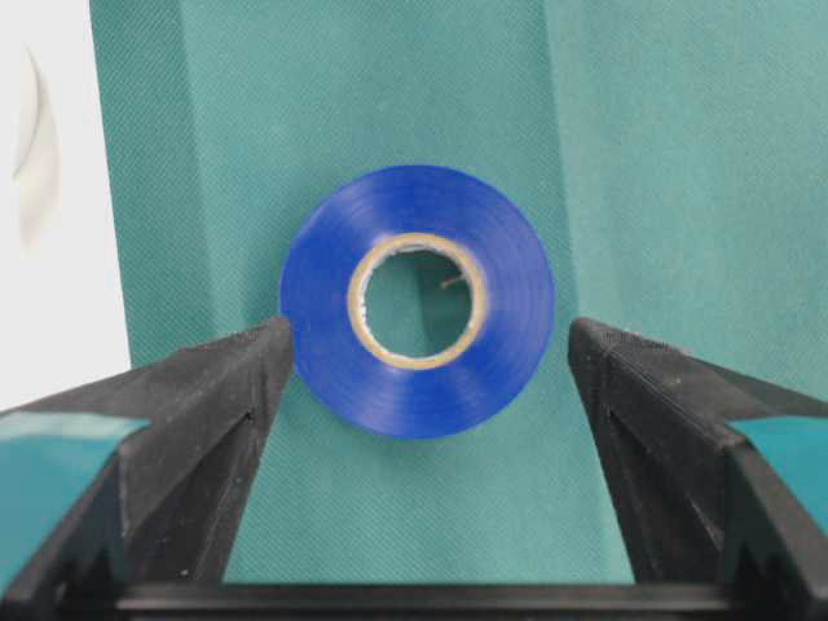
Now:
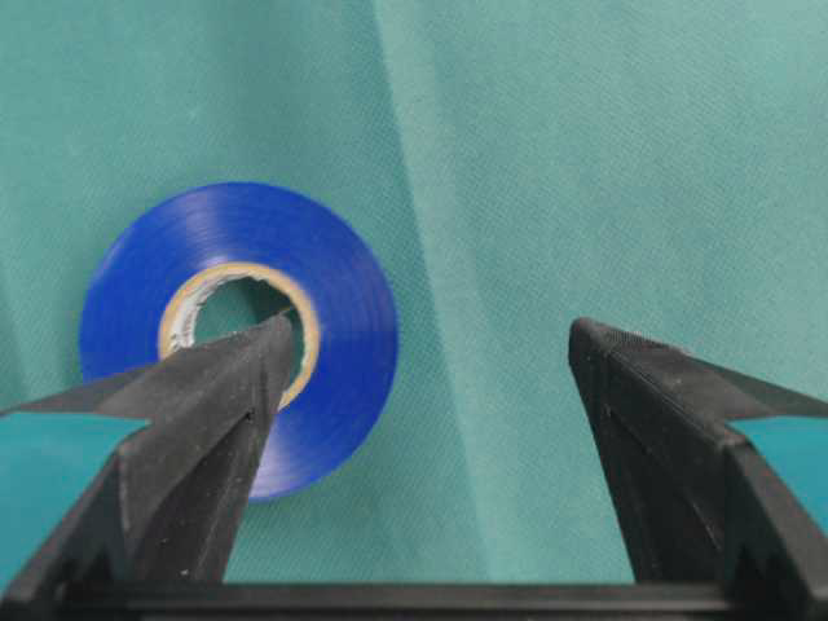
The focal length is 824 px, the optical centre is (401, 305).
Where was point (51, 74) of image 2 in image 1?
[264, 62]
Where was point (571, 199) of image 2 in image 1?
[703, 212]
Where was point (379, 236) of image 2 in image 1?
[534, 227]
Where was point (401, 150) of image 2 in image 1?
[559, 156]
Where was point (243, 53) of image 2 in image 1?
[431, 60]
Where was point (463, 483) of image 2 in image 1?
[588, 449]
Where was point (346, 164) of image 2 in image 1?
[510, 163]
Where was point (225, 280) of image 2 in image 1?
[404, 251]
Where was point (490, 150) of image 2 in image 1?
[637, 163]
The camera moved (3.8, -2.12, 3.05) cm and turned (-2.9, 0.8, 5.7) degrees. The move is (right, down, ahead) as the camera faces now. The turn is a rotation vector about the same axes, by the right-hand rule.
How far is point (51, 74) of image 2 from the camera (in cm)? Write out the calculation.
In image 1: (264, 62)
Lens distortion: small
Without the rotation = (264, 62) rotated by (2.9, -0.8, -5.7) degrees = (224, 31)
Disparity in x = 224 - 51 = 173 px
Pixels from centre = 224 - 401 = -177 px
Depth = (focal length · move right - pixels from centre · move ahead) / disparity = (824 · 3.8 - (-177) · 3.05) / 173 = (3131.2 - (-539.85)) / 173 = 3671.05 / 173 = 21.2 cm
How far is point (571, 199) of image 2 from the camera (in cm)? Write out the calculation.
In image 1: (703, 212)
Lens distortion: small
Without the rotation = (703, 212) rotated by (2.9, -0.8, -5.7) degrees = (680, 141)
Disparity in x = 680 - 571 = 109 px
Pixels from centre = 680 - 401 = 279 px
Depth = (focal length · move right - pixels from centre · move ahead) / disparity = (824 · 3.8 - 279 · 3.05) / 109 = (3131.2 - 850.95) / 109 = 2280.25 / 109 = 20.9 cm
